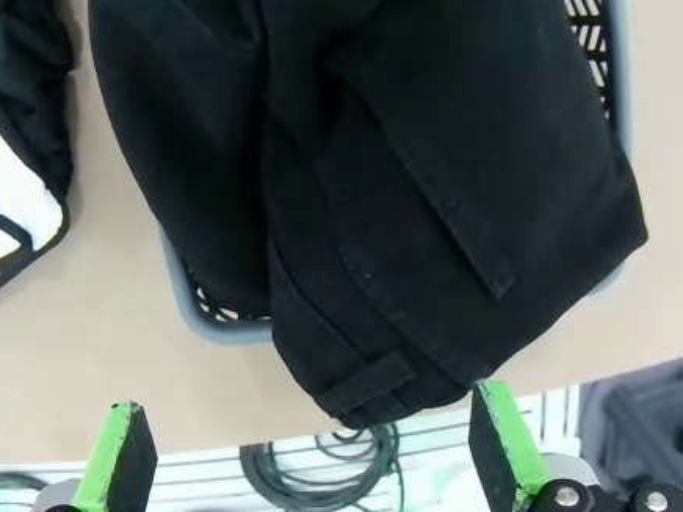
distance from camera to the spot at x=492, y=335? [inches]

Looks like 8 in.

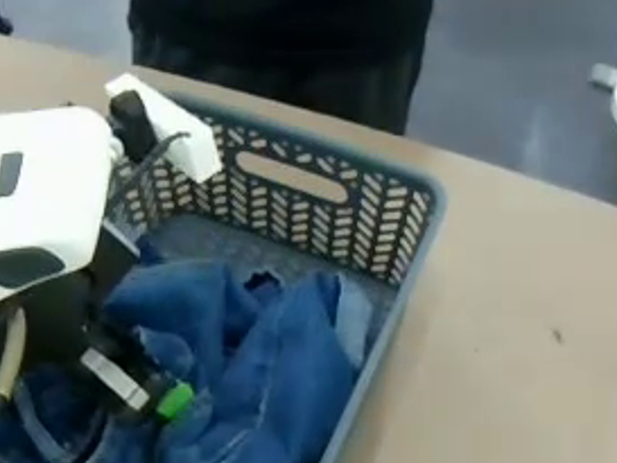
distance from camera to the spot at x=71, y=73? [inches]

Looks like 30 in.

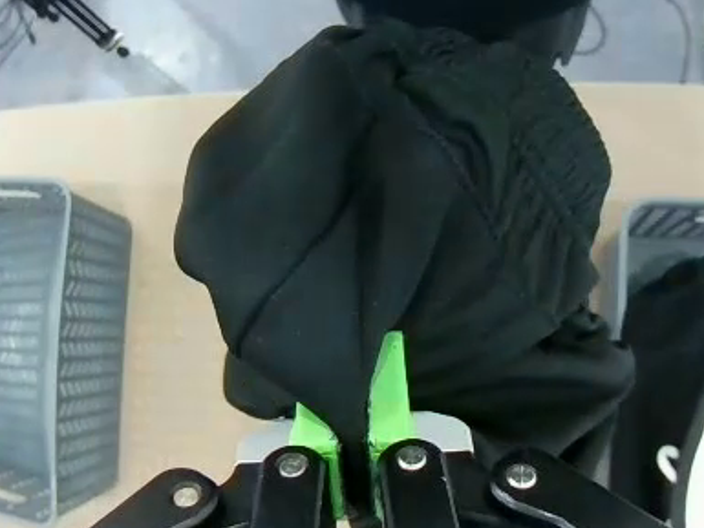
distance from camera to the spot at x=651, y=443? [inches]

Looks like 15 in.

